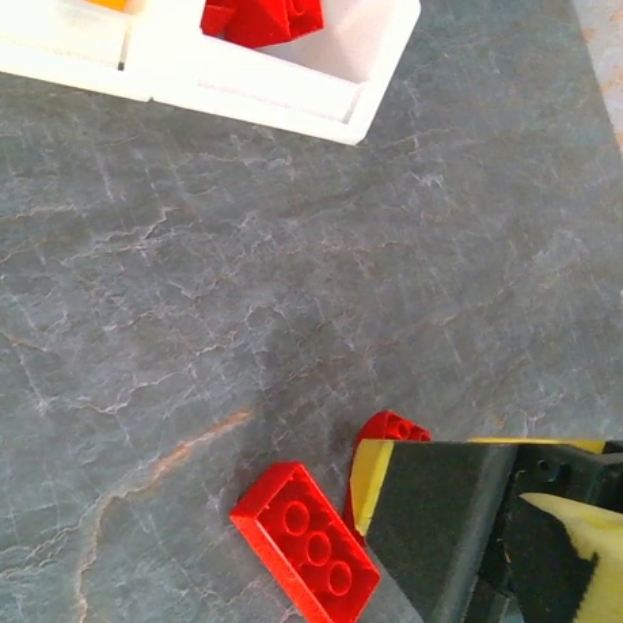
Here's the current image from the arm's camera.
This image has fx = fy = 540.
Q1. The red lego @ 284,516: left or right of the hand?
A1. Looks like right.

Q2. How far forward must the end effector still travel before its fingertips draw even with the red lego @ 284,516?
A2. Roughly 8.5 centimetres ahead of the tips.

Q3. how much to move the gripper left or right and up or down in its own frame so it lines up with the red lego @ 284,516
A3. Shift 1.7 centimetres right and 8.4 centimetres down.

